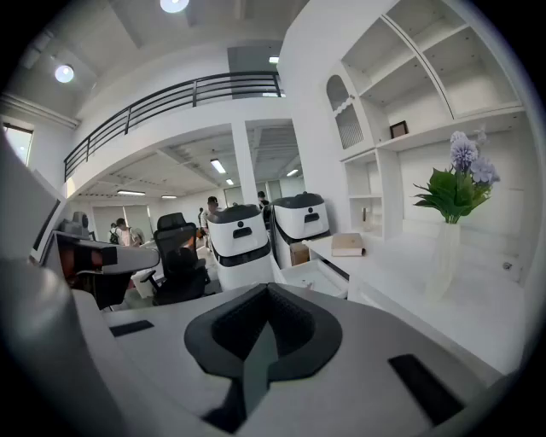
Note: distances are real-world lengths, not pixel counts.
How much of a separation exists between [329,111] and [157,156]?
319.1 cm

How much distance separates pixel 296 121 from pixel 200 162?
262.7 cm

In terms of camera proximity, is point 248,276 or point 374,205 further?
point 248,276

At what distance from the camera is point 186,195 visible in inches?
163.83

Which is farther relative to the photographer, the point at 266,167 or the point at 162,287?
the point at 266,167

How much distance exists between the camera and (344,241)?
606 millimetres

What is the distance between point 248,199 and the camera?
1.783m

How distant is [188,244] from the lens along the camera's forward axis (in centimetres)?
129.1

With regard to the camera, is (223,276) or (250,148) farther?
(250,148)

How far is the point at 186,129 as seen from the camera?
1.465 m

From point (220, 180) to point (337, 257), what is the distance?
4.489 metres

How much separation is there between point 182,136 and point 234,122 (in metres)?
0.820

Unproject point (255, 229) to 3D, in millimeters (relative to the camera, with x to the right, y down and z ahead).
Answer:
(-143, 80, 1139)

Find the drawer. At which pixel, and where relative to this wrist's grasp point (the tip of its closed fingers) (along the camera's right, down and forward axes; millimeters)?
(320, 276), offset (311, 297, 639)

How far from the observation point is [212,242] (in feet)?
3.627

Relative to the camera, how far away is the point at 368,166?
2.642 feet

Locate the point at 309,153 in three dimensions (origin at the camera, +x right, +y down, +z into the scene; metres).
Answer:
(0.501, -0.894, 1.578)

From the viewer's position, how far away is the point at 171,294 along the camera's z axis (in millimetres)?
901
